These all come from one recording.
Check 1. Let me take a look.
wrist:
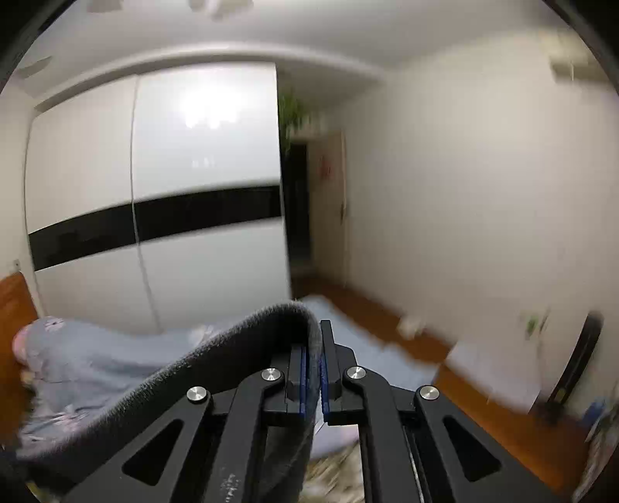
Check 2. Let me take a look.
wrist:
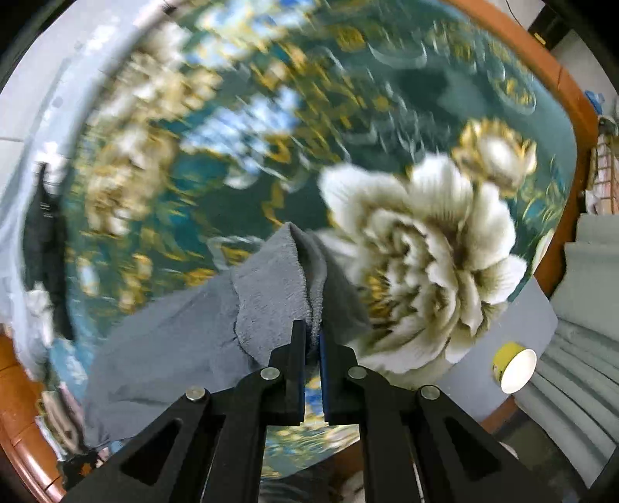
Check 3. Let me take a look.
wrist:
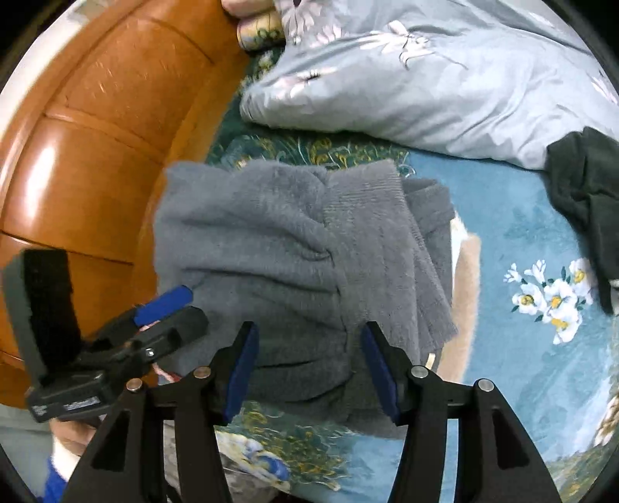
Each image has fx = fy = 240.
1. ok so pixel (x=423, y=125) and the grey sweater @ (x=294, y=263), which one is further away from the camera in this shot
pixel (x=423, y=125)
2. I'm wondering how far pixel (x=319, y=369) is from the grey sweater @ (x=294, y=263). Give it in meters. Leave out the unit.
0.06
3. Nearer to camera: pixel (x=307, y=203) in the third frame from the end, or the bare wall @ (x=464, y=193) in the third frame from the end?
bare wall @ (x=464, y=193) in the third frame from the end
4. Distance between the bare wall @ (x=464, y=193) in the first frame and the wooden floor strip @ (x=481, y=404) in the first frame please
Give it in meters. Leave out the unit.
1.45
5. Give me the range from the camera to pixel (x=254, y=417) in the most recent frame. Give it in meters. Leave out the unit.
0.40
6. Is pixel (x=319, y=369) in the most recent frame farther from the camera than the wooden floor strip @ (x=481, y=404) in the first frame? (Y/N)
N
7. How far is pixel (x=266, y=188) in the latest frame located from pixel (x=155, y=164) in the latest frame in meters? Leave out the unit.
0.55
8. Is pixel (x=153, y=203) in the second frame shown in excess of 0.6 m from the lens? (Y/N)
N
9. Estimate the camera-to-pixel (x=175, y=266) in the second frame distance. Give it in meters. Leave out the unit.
0.23
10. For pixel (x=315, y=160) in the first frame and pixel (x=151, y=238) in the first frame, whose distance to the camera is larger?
pixel (x=315, y=160) in the first frame
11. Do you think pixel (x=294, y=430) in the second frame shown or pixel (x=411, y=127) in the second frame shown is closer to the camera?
pixel (x=411, y=127) in the second frame shown
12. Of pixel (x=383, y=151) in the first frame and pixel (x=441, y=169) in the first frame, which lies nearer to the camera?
pixel (x=441, y=169) in the first frame
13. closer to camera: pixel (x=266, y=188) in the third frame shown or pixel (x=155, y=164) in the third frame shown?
pixel (x=266, y=188) in the third frame shown
